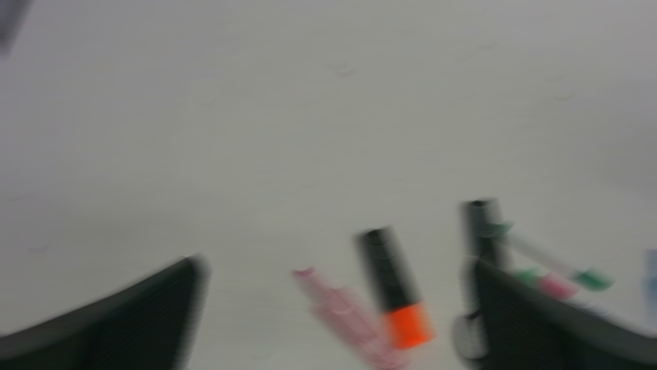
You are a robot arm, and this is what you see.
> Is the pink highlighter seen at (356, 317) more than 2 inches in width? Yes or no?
no
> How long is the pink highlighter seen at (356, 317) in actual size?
Probably 4.5 inches.
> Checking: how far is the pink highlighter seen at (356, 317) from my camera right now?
The camera is 14.3 inches from the pink highlighter seen at (356, 317).
